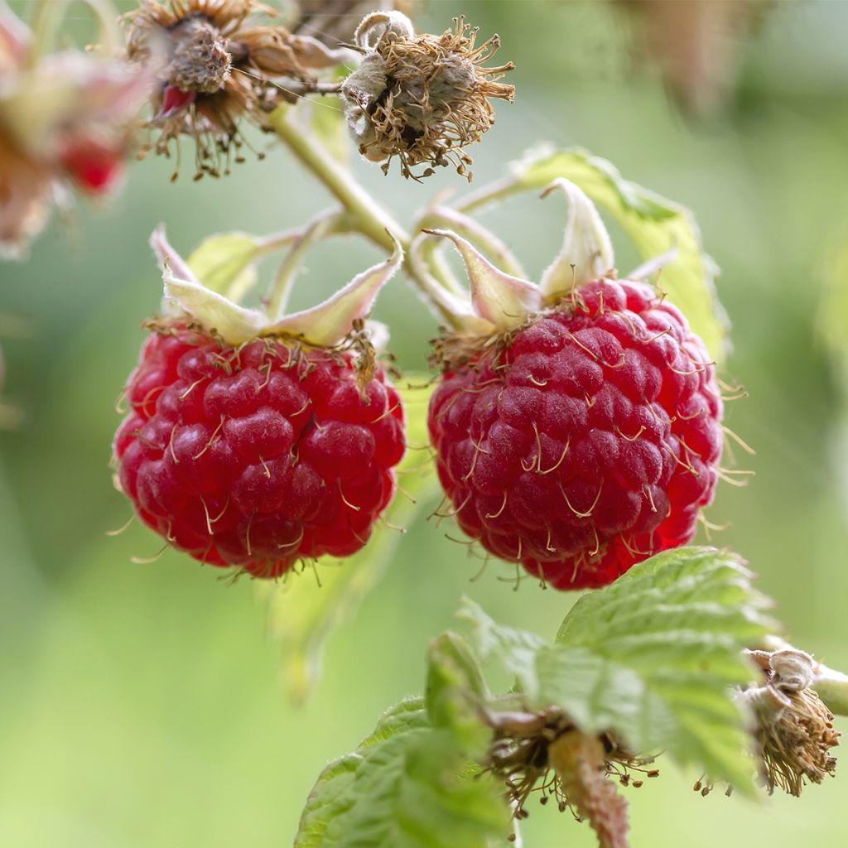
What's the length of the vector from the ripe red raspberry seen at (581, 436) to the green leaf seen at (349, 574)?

33 mm.

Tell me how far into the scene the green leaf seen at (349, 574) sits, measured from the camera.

122 mm.

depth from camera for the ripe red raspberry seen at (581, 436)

93 mm.

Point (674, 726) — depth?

77 mm.

